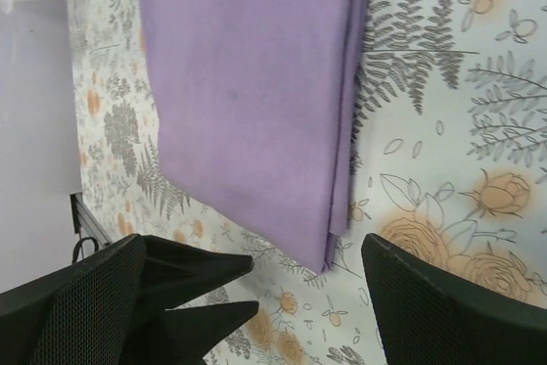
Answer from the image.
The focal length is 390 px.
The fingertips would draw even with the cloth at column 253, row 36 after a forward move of 0.148 meters.
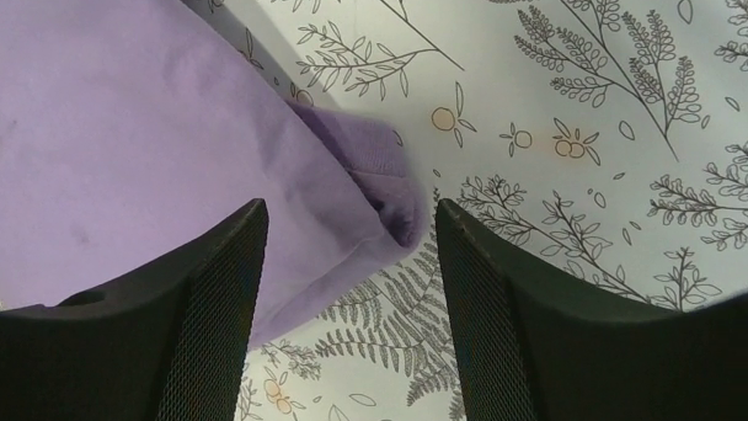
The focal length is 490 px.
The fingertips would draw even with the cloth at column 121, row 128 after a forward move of 0.051 meters.
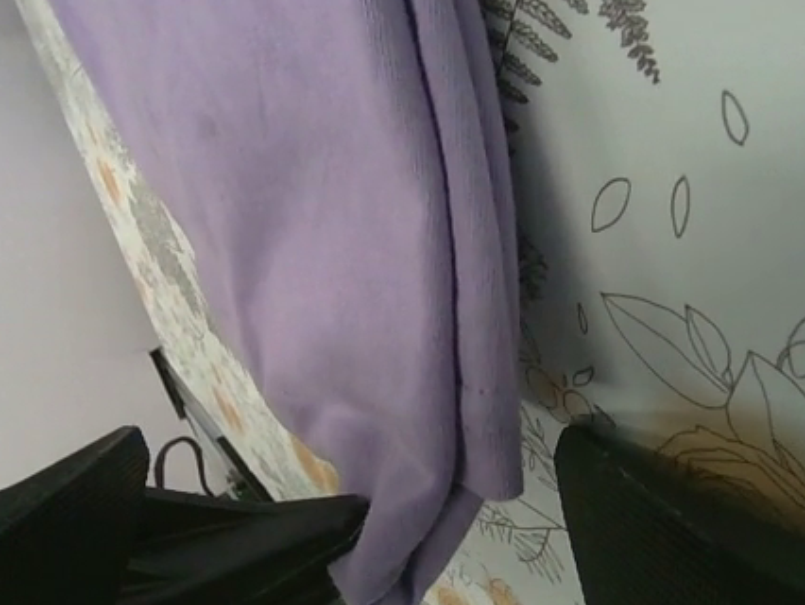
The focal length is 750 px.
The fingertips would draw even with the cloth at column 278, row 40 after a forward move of 0.057 meters.
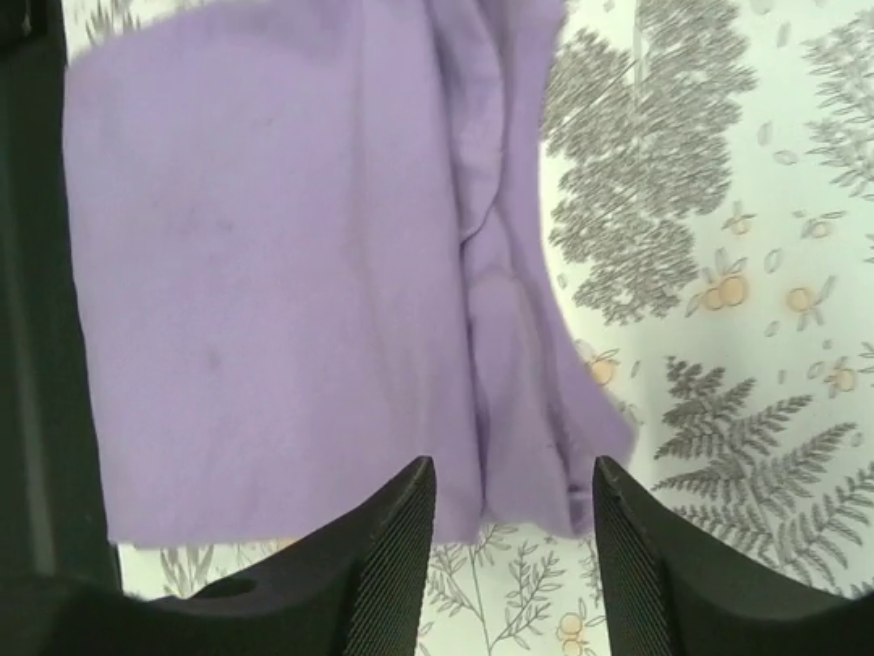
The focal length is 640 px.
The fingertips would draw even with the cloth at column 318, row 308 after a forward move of 0.124 meters.
